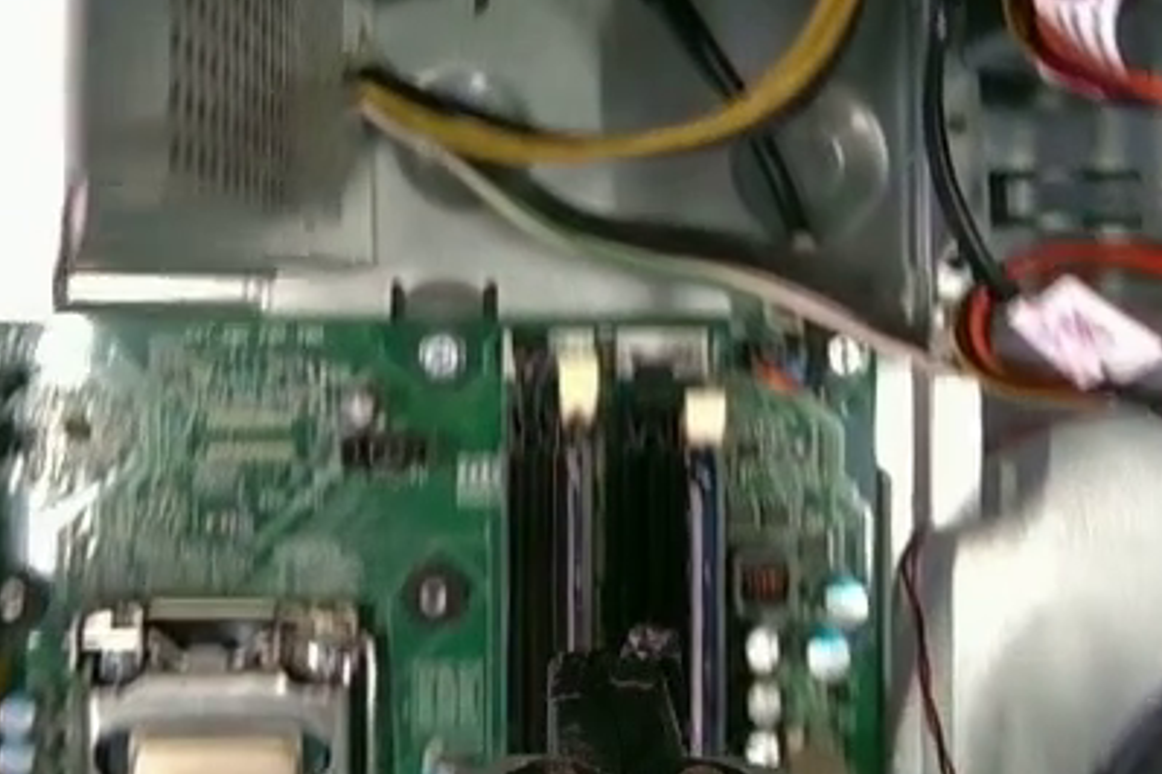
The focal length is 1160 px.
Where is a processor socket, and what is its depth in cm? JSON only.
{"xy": [228, 705], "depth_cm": 20.1}
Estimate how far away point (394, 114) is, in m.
0.19
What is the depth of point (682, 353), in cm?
20.6
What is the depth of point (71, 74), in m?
0.07
